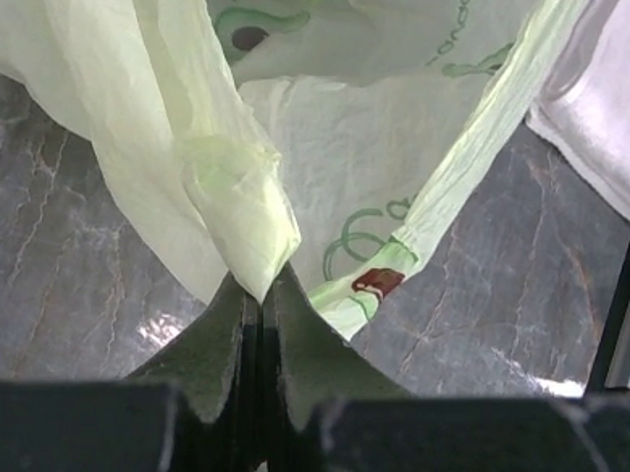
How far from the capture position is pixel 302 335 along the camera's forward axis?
100 mm

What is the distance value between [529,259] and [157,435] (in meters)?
0.455

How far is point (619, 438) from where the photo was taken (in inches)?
1.37

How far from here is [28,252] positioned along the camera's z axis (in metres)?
0.294

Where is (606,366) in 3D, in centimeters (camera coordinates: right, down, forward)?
(21.2, 9.4, 48.4)

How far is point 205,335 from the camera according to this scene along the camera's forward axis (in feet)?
0.321

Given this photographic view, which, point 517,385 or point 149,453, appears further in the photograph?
point 517,385

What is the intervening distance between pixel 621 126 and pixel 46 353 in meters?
0.420

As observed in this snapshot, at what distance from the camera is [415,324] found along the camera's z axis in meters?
0.402

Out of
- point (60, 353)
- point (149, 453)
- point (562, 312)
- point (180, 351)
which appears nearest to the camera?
point (149, 453)

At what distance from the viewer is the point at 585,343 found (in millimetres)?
475

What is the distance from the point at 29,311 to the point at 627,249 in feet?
1.457

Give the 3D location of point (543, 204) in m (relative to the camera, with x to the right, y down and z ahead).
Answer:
(0.168, -0.024, 0.479)

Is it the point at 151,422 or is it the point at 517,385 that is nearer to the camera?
the point at 151,422

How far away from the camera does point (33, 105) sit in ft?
1.001

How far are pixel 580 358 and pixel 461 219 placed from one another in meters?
0.138

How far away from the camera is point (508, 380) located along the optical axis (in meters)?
0.432

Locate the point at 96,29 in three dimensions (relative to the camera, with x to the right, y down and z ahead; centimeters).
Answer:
(-5.4, -5.0, 14.8)

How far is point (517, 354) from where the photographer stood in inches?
17.32

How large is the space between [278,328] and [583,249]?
17.39 inches

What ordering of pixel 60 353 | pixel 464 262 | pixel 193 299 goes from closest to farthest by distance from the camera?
pixel 60 353
pixel 193 299
pixel 464 262

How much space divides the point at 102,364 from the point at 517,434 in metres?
0.297

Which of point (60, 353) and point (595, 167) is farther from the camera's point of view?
point (595, 167)
